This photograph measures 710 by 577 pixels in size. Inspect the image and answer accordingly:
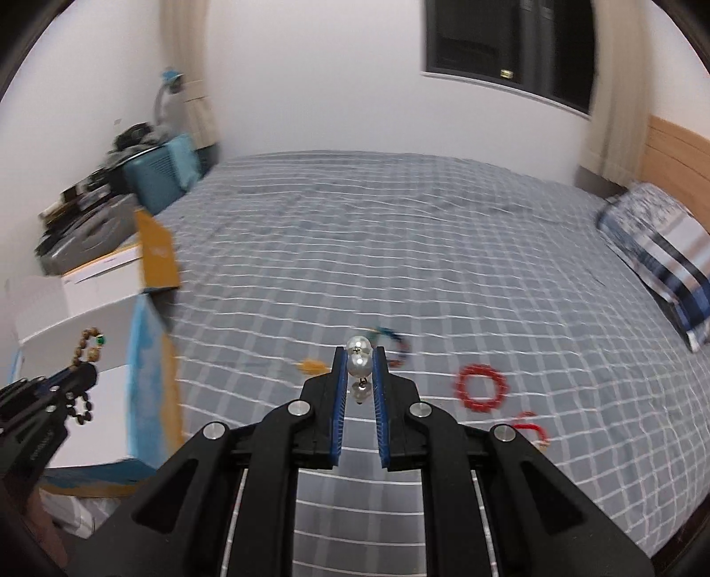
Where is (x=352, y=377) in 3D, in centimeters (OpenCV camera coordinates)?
(-0.5, 3.9, 11.8)

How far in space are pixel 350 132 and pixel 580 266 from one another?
98.1 cm

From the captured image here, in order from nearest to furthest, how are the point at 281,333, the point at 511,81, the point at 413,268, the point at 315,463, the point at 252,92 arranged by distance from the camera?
the point at 315,463 → the point at 281,333 → the point at 413,268 → the point at 511,81 → the point at 252,92

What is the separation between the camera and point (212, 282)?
0.498 m

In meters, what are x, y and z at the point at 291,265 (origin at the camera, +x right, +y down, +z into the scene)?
(-0.145, -0.049, 0.545)

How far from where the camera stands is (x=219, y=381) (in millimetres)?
318

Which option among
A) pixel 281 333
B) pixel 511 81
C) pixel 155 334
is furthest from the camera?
pixel 511 81

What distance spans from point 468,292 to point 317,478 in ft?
1.313

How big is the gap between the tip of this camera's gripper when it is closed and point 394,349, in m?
0.257

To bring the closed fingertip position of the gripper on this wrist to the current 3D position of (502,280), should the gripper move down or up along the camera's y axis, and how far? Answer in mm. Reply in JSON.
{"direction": "up", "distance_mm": 55}

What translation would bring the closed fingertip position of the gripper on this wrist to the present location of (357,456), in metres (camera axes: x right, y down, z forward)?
(-0.007, 0.146, 0.131)

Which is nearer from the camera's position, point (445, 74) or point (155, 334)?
point (155, 334)

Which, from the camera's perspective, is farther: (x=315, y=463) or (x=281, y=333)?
(x=281, y=333)

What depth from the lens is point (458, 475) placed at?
48 millimetres

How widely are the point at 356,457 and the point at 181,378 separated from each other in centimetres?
26.7

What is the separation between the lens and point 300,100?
93.5cm

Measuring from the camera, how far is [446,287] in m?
0.494

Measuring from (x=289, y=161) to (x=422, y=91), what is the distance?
62.2 cm

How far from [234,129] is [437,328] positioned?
49.49 inches

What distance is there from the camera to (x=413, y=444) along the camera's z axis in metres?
0.065

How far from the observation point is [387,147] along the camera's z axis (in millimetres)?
1033

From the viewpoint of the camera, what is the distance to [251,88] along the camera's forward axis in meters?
0.900

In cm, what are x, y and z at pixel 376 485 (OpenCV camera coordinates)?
(1.4, 20.5, 23.4)

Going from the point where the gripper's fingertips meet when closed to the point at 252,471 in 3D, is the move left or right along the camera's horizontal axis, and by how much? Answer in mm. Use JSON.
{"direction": "left", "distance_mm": 26}

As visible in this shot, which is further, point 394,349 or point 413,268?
point 413,268

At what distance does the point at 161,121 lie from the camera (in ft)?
2.929

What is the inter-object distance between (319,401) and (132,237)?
3.254 ft
